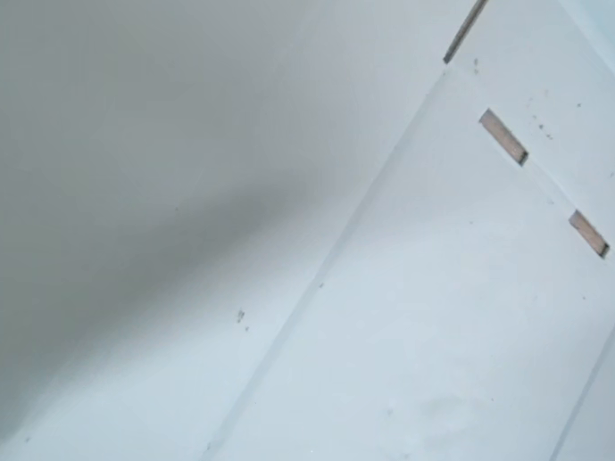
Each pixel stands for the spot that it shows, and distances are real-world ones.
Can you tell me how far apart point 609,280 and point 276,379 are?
0.12 meters

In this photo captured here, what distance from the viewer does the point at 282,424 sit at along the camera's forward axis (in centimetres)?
15.2

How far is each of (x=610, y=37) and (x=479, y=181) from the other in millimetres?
65

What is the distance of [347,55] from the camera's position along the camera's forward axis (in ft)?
0.48

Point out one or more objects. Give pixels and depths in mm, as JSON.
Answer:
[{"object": "sheet", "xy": [416, 338], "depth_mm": 166}]

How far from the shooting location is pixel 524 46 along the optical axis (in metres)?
0.17

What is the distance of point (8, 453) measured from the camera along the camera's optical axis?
12.7cm

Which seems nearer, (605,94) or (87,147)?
(87,147)

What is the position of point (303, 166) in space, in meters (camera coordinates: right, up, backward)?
(-0.001, 0.015, -0.145)

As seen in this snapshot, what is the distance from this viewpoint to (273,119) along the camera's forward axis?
0.14 meters

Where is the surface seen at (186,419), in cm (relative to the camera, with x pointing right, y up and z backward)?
(-2.7, -3.9, -14.1)

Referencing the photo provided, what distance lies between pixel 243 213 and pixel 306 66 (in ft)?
0.12

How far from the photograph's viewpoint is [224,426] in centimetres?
14.5

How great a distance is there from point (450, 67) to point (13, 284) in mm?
116

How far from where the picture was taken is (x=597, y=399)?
0.20m

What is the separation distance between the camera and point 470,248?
17.0cm

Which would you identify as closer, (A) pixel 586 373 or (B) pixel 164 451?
(B) pixel 164 451
